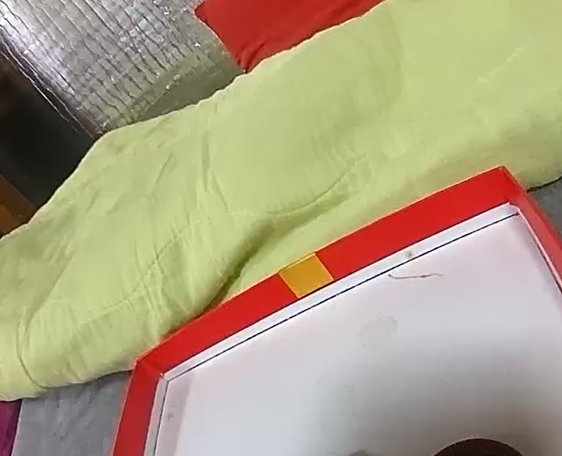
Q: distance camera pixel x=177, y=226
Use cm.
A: It's 32.1 cm away.
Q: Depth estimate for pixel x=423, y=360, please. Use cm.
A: About 19.8 cm.
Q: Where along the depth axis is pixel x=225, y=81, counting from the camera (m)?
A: That's 0.894 m.
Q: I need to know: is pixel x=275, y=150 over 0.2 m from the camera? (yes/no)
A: yes
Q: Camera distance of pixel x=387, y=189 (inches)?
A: It's 10.5 in away.
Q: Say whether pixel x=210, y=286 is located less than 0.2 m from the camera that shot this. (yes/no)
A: no
